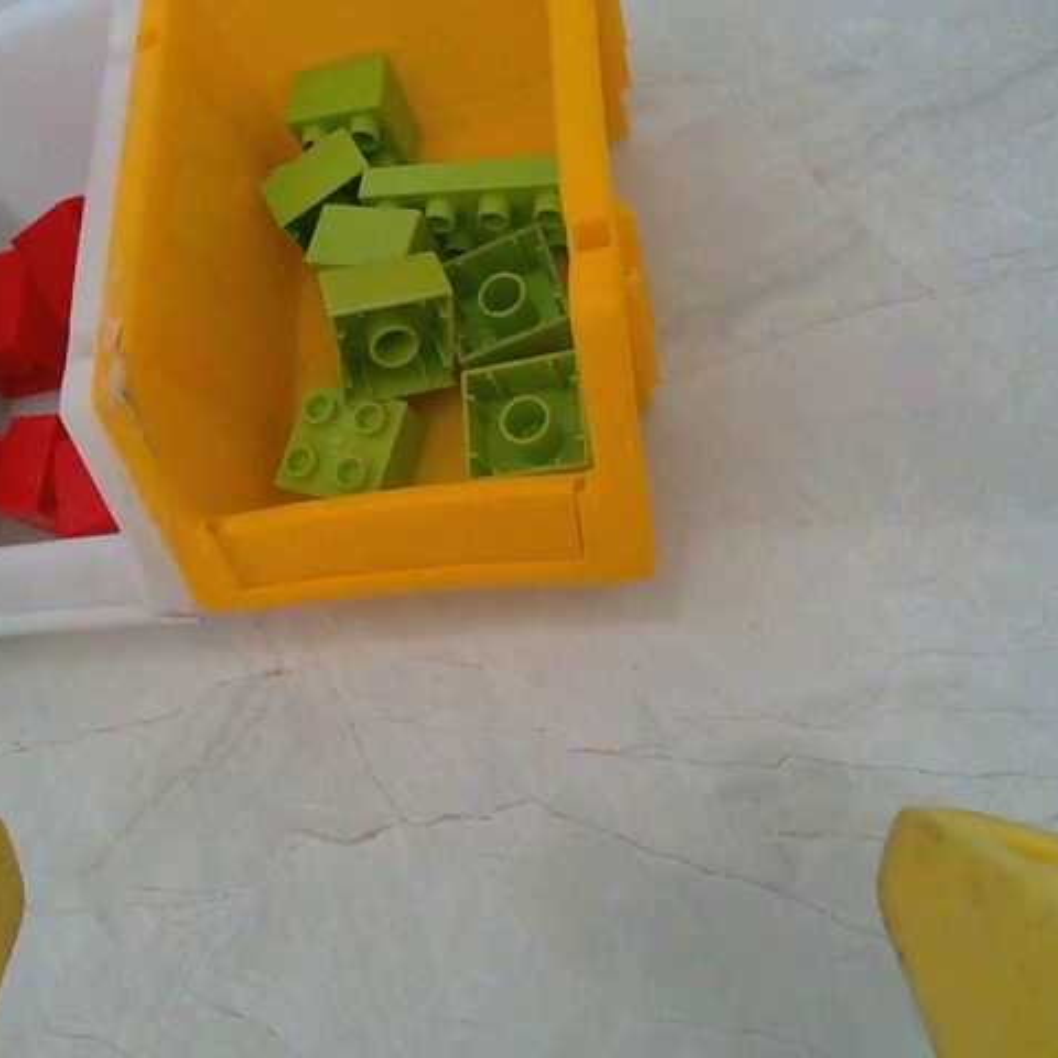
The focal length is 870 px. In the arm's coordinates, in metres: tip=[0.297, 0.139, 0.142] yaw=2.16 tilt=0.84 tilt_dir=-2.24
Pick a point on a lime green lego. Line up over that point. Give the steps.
Lime green lego: at (347, 450)
Going straight down, the gripper lands at: (623, 841)
Gap right in the picture: about -0.062 m
Gap up in the picture: about 0.102 m
Picture right, in the arm's axes = (cos(yaw), sin(yaw)) = (cos(2.16), sin(2.16)) = (-0.556, 0.831)
Picture up, in the arm's axes = (-sin(yaw), cos(yaw)) = (-0.831, -0.556)
Move = gap right * picture right + gap up * picture up = -0.062 * (-0.556, 0.831) + 0.102 * (-0.831, -0.556) = (-0.050, -0.108) m
Target = tip + move = (0.297, 0.139) + (-0.050, -0.108) = (0.247, 0.031) m
Length of the move = sqrt((-0.050)^2 + (-0.108)^2) = 0.119 m
Lined up before moving (within 0.02 m)? 0.119 >= 0.02, so no
